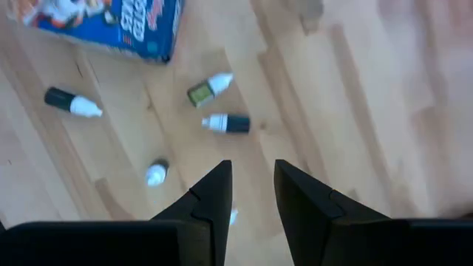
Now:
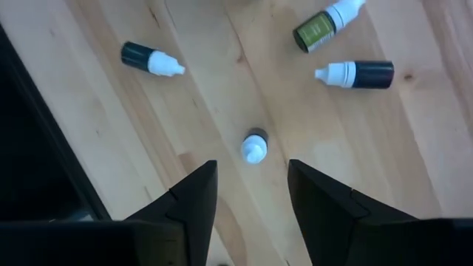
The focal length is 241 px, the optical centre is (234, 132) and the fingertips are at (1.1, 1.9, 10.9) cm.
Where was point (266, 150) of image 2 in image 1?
[164, 175]
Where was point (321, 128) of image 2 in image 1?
[207, 159]
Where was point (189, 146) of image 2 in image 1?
[103, 173]
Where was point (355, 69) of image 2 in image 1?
[226, 120]
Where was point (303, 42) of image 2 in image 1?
[192, 100]
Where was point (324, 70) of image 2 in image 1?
[207, 119]
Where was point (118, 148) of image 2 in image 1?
[32, 177]
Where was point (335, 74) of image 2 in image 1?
[214, 122]
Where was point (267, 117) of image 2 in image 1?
[169, 151]
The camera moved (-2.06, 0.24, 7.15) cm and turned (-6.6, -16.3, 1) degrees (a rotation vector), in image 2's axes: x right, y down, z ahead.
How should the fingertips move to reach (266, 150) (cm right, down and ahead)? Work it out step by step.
Same point in image 1: (164, 175)
Lens distortion: small
With the camera's turn undone = (164, 175) rotated by (6.6, 16.3, -1) degrees = (235, 146)
Shift in x = 235 − 266 = -31 px
Pixels from centre = 235 − 234 = 1 px
Depth = (focal length × move right − pixels from centre × move ahead) / shift = (241 × (-2.06) − 1 × 7.15) / (-31) = (-496.46 − 7.15) / (-31) = -503.61 / (-31) = 16.2 cm
Right of the camera = (x − centre x) × depth / focal length = (266 − 234) × 16.2 / 241 = 2.2 cm
Down from the camera = (y − centre y) × depth / focal length = (150 − 132) × 16.2 / 241 = 1.2 cm
Offset = (right, down, depth) − fingertips = (2.2, 1.2, 16.2) − (1.1, 1.9, 10.9) = (1.1, -0.7, 5.3) cm
Between the fingers? no
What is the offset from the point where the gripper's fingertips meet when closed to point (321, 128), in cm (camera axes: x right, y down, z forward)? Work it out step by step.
Same point in image 1: (207, 159)
Lens distortion: small
With the camera's turn undone = (207, 159) rotated by (6.6, 16.3, -1) degrees = (276, 131)
Shift in x = 276 − 321 = -45 px
Pixels from centre = 276 − 234 = 42 px
Depth = (focal length × move right − pixels from centre × move ahead) / shift = (241 × (-2.06) − 42 × 7.15) / (-45) = (-496.46 − 300.3) / (-45) = -796.76 / (-45) = 17.7 cm
Right of the camera = (x − centre x) × depth / focal length = (321 − 234) × 17.7 / 241 = 6.4 cm
Down from the camera = (y − centre y) × depth / focal length = (128 − 132) × 17.7 / 241 = -0.3 cm
Offset = (right, down, depth) − fingertips = (6.4, -0.3, 17.7) − (1.1, 1.9, 10.9) = (5.3, -2.2, 6.8) cm
Between the fingers? no
